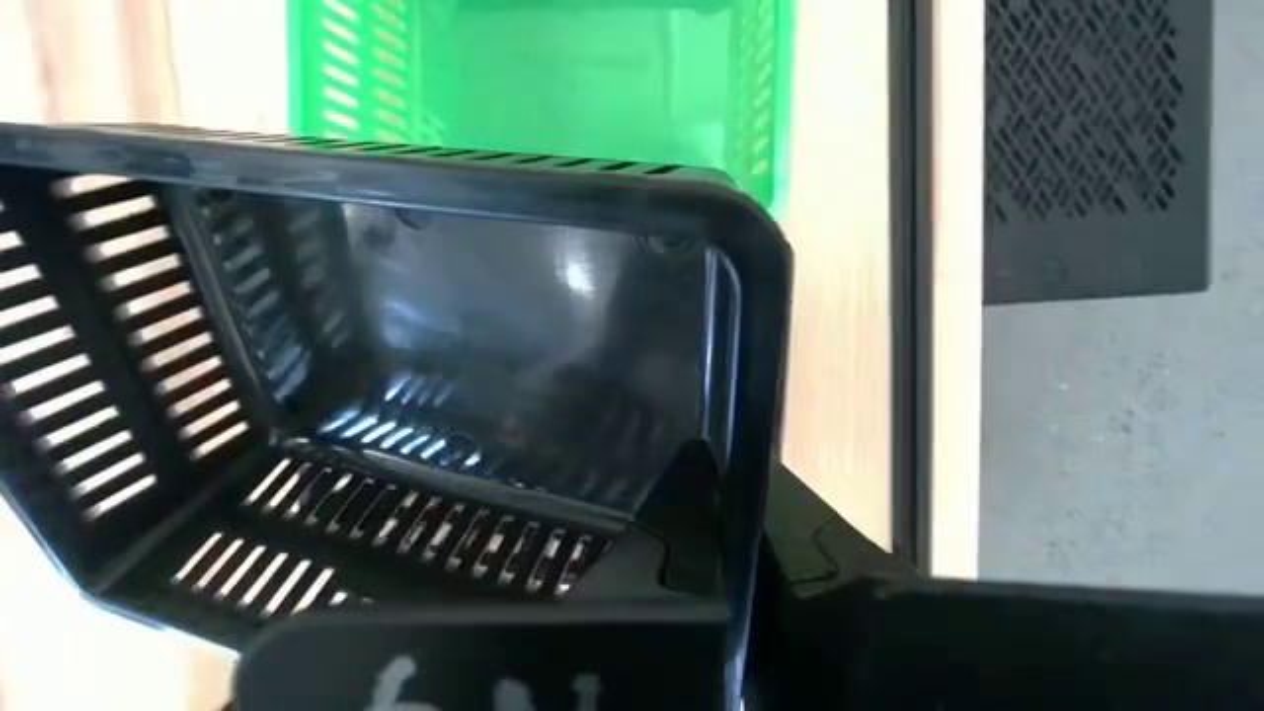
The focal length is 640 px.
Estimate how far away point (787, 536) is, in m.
0.071
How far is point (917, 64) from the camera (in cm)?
24.7
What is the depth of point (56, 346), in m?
0.148
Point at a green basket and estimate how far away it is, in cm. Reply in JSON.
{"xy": [621, 79], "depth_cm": 24.0}
